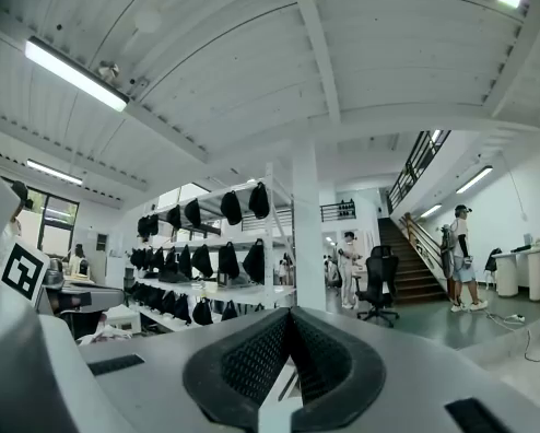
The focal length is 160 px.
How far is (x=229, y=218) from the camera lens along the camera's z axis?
49.11 inches

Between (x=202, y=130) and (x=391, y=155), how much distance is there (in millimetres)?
6838

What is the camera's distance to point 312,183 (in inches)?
63.07

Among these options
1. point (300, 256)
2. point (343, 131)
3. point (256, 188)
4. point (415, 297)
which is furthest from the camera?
point (415, 297)

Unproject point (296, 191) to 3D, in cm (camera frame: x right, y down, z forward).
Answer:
(25.9, -24.4, 160.5)

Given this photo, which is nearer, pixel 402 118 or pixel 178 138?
pixel 402 118

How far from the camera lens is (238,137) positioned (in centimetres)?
213.3

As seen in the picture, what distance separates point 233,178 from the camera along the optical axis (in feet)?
21.157

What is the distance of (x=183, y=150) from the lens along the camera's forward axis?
79.57 inches

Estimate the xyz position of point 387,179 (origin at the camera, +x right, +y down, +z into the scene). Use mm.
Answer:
(4720, -1572, 5681)

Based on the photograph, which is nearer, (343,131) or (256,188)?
(256,188)

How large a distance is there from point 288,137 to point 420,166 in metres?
3.834

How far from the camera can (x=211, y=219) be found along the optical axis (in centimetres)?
222.0

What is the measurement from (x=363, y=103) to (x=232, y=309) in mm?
2292

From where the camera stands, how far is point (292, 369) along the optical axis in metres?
1.231

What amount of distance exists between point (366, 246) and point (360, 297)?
4.206 feet

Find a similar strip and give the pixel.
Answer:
[273, 426]

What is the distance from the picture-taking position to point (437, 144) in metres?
2.333
